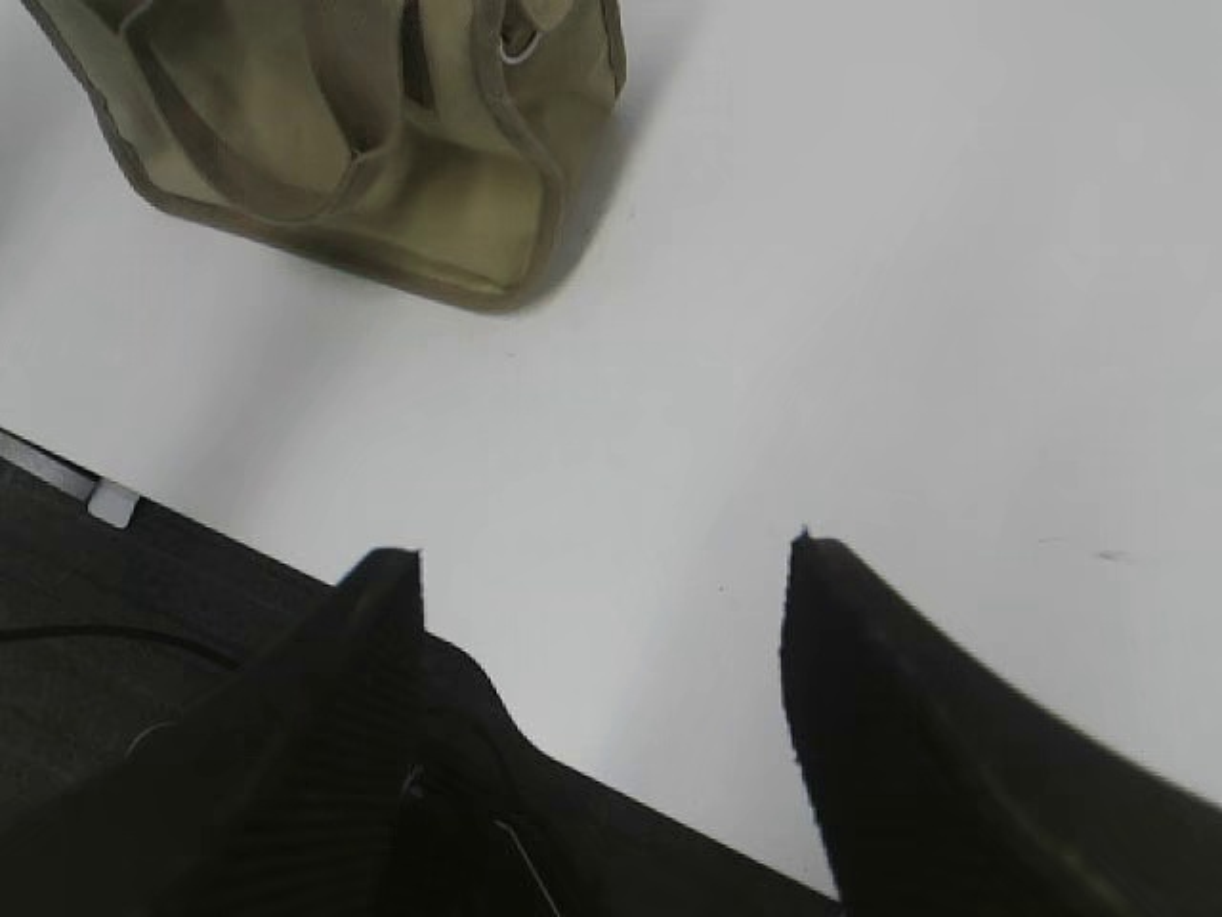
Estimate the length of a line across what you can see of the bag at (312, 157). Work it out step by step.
Real size ≈ 25.1 cm
Edge pixels: (113, 157), (606, 157)
Size in pixels = 606 - 113 = 493 px
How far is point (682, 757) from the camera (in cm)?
41.5
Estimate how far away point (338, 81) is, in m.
0.386
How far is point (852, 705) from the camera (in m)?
0.095
